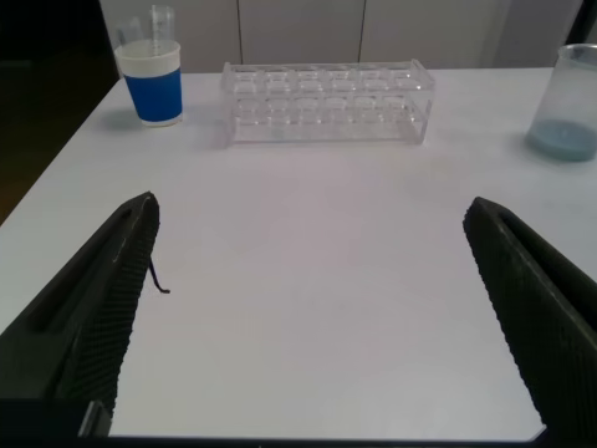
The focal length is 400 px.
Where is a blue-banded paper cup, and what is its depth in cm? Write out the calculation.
Position in the image: (149, 66)
Endpoints: (147, 40), (151, 125)
Apparent size = √((151 − 147)² + (125 − 40)²) = 85 px
Actual size ≈ 10.3 cm
Depth = focal length × actual size ÷ apparent size = 400 × 10.3 ÷ 85 = 48.5 cm
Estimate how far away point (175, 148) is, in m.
0.481
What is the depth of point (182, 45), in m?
1.256
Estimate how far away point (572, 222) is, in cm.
37.0
